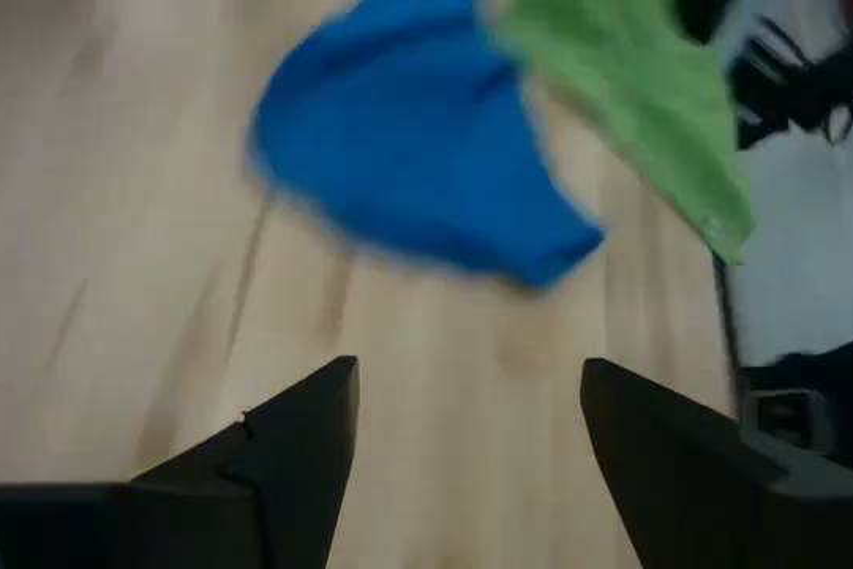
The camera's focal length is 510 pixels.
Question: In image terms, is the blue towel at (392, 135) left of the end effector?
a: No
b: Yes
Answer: b

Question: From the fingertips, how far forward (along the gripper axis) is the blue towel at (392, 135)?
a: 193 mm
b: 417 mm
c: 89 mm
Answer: a

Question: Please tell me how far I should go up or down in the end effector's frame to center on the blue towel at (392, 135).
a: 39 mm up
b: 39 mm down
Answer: a

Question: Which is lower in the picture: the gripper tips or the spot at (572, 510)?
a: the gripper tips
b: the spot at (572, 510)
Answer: b

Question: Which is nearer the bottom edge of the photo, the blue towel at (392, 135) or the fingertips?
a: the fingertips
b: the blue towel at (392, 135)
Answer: a

